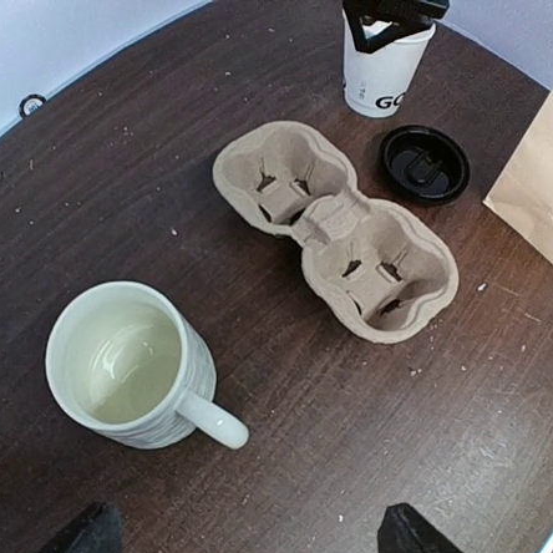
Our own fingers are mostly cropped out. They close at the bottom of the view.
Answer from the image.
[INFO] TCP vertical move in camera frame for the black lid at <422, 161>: Up
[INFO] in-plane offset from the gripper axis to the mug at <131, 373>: Left by 9 cm / down by 8 cm
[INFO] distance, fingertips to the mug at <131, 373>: 23 cm
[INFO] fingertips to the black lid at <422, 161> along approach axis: 33 cm
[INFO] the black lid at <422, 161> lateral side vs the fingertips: Right
